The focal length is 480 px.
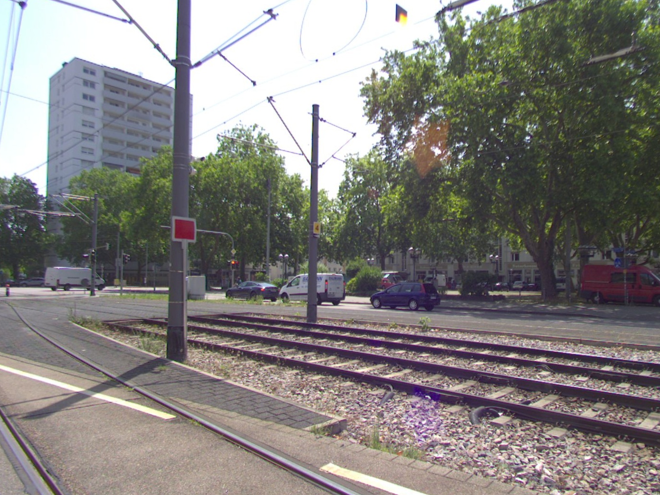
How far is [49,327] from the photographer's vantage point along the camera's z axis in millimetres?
13538

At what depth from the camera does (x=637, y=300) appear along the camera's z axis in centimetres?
2789

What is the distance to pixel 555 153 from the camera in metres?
28.2

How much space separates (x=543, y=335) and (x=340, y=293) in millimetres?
18539

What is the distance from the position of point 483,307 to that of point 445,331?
46.5ft

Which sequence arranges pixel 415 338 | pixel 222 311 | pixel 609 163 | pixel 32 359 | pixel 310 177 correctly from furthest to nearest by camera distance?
pixel 609 163
pixel 222 311
pixel 310 177
pixel 415 338
pixel 32 359

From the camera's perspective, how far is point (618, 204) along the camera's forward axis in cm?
3414

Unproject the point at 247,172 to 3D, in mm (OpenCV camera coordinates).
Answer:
(-11212, -9999, 67530)

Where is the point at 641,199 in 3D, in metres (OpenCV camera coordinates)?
(18.79, -2.86, 27.66)

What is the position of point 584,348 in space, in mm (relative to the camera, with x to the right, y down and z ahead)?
(5694, 2202, 10284)

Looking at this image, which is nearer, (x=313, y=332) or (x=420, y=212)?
(x=313, y=332)

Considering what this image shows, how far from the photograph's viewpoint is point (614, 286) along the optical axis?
1112 inches

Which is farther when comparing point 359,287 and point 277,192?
point 277,192

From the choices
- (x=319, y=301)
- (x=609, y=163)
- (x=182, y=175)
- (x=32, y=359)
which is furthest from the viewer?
(x=182, y=175)

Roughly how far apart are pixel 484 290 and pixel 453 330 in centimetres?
1948

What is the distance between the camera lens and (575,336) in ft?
37.0

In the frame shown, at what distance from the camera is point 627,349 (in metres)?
10.2

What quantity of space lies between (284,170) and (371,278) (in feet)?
130

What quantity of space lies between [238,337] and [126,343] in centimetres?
253

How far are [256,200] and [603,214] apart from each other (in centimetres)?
4881

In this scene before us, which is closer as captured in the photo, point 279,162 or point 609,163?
point 609,163

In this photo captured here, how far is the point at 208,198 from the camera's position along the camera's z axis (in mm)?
55776

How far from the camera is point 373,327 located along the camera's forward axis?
49.6ft
